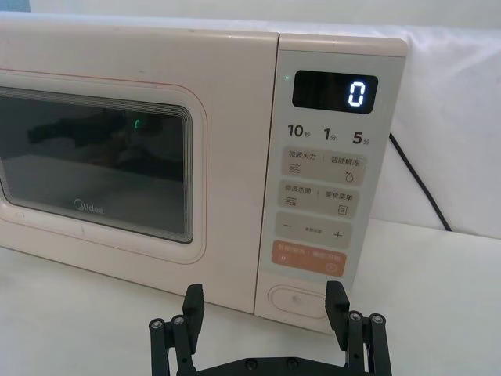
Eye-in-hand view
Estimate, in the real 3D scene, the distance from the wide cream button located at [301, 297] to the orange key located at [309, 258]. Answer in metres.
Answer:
0.04 metres.
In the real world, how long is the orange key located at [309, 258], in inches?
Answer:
2 inches.
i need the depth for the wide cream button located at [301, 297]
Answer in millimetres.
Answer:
271 millimetres.
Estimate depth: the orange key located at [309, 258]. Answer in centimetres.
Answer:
26 centimetres.
